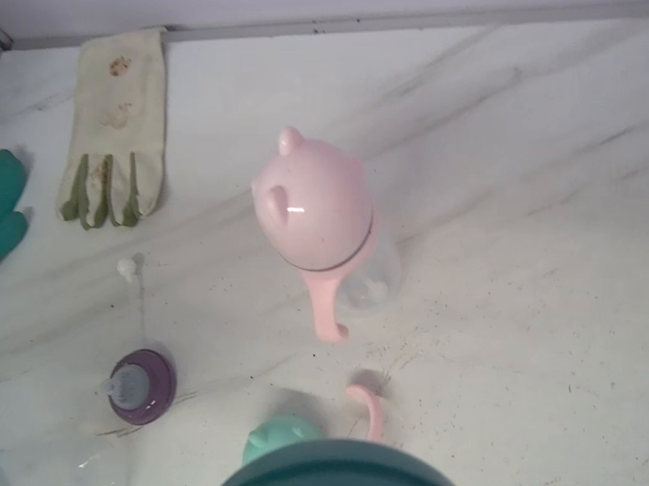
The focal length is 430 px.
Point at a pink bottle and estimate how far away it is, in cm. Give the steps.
Pixel: (318, 219)
Edges: (279, 252), (372, 204)
Size in pixels = √((372 − 279)² + (252 − 204)²) = 105 px
Actual size ≈ 6.2 cm
Distance = focal length × actual size ÷ size in pixels = 430 × 6.2 ÷ 105 = 25.4 cm
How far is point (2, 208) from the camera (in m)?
0.542
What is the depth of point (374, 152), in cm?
43.4
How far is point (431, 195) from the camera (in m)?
0.407
